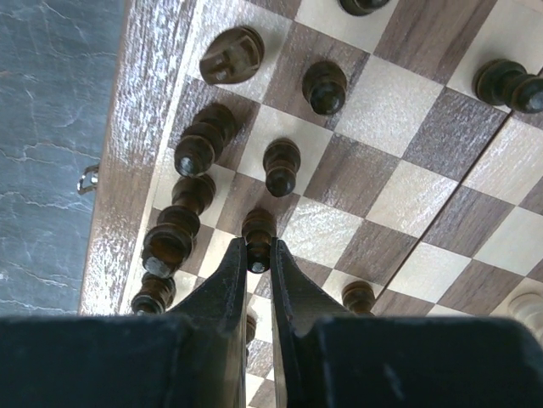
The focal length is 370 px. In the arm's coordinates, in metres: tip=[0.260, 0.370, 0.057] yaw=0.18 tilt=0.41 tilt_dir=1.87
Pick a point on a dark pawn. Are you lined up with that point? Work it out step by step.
Dark pawn: at (507, 87)
Going straight down, the gripper lands at: (261, 232)
Gap right in the picture ~ 0.080 m
Gap up in the picture ~ 0.064 m
Picture right, in the arm's axes = (cos(yaw), sin(yaw)) = (cos(0.18), sin(0.18)) = (0.984, 0.179)
Picture up, in the arm's axes = (-sin(yaw), cos(yaw)) = (-0.179, 0.984)
Move = gap right * picture right + gap up * picture up = 0.080 * (0.984, 0.179) + 0.064 * (-0.179, 0.984) = (0.067, 0.077) m
New position = tip + move = (0.260, 0.370) + (0.067, 0.077) = (0.327, 0.447) m
Distance to move = sqrt(0.067**2 + 0.077**2) = 0.102 m
Lined up (within 0.02 m)? 0.102 >= 0.02, so no
